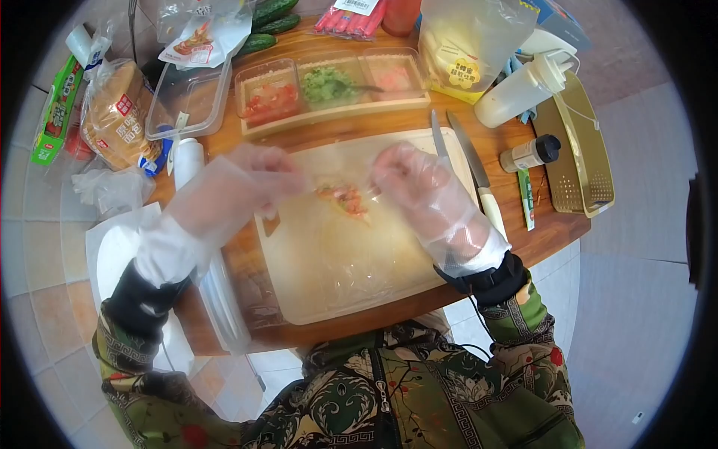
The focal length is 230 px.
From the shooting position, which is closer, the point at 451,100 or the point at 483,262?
the point at 483,262

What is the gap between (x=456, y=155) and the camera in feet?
1.069

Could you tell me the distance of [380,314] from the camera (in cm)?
32.7

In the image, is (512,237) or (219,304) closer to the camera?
(219,304)

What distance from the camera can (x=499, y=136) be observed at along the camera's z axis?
1.114 ft

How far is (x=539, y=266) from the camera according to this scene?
1.158 meters

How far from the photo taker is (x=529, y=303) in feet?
0.690

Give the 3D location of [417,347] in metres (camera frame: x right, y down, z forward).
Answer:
(0.101, 0.184, 0.322)

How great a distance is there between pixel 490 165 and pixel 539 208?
0.155 meters

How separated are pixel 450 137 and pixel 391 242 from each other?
0.644ft

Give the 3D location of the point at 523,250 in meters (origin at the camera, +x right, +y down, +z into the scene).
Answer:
(0.330, 0.038, 0.355)

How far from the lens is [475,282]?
233mm

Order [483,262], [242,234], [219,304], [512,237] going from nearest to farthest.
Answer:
[483,262], [219,304], [242,234], [512,237]

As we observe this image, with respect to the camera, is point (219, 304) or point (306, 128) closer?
point (219, 304)

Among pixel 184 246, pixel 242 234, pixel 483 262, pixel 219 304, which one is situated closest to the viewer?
pixel 184 246

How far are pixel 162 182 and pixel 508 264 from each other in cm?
50.5

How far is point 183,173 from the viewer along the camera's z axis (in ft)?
0.816

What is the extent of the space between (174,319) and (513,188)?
0.623 meters

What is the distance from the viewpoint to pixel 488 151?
338mm

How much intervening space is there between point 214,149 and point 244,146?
163 millimetres

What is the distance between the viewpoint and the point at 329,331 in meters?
0.321

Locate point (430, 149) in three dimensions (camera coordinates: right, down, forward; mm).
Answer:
(119, -125, 324)

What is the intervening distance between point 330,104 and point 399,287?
0.283 m
